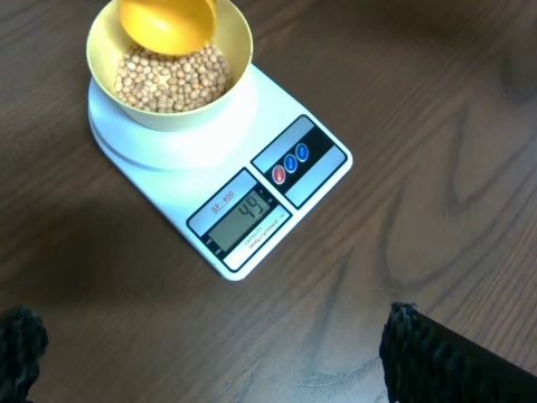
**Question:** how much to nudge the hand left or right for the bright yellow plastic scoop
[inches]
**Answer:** Probably 1.3 inches to the left.

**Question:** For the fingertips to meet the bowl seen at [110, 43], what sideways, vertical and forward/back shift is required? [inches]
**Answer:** Looks like 3.3 inches to the left, 2.3 inches up and 9.3 inches forward.

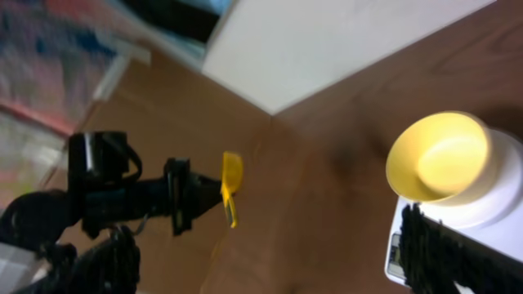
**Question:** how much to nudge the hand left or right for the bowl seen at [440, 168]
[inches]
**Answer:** Probably 9.2 inches to the right.

